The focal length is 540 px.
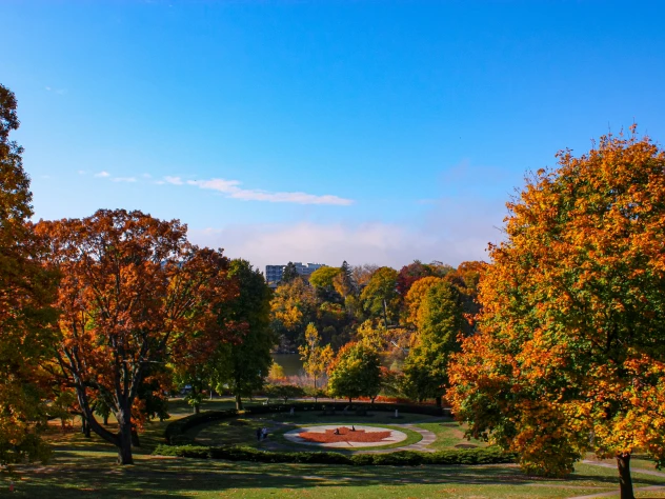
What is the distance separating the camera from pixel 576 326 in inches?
523

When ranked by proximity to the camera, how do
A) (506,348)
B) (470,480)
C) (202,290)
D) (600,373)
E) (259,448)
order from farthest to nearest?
(259,448)
(202,290)
(470,480)
(506,348)
(600,373)

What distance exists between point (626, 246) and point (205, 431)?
33.0 meters

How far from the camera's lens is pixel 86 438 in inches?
1265

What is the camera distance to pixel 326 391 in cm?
5291

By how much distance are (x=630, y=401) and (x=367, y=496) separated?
378 inches

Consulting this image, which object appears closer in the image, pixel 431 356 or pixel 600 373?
pixel 600 373

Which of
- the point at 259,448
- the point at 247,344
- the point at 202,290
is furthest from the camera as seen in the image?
the point at 247,344

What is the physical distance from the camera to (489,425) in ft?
51.3

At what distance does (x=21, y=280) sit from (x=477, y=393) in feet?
42.8

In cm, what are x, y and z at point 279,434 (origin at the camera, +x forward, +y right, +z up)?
(3842, -381, -1325)

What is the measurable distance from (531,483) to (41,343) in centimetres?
1861

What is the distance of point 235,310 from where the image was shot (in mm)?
43947

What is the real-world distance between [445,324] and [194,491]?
34.0 m

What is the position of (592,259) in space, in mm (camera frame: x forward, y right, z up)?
(13397, 6531, -252)

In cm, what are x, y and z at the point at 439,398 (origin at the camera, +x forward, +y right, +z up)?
(4926, 984, -1371)

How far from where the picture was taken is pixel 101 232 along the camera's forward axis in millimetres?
24695

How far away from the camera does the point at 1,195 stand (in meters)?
14.2

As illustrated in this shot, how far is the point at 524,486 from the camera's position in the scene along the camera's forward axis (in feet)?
66.2

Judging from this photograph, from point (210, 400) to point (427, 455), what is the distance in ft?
103

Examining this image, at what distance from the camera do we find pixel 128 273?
80.5ft

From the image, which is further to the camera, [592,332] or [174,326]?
[174,326]

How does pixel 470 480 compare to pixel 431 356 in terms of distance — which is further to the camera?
pixel 431 356
